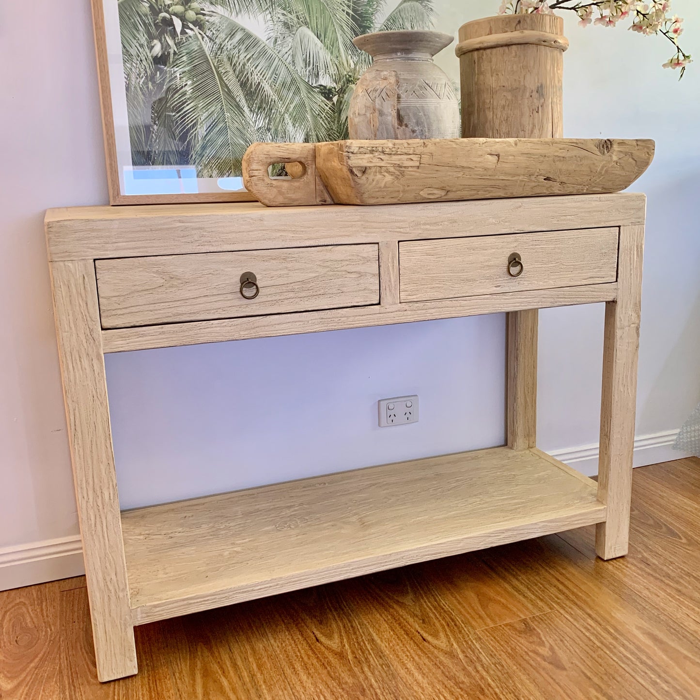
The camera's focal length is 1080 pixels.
1. Among the wooden console table and the console table leg seen at 93,467, which one is larger lengthwise?
The wooden console table.
2. Next: overall length of the lower shelf.
3ft.
3. depth from camera for the console table leg seen at 93,467
6ft.
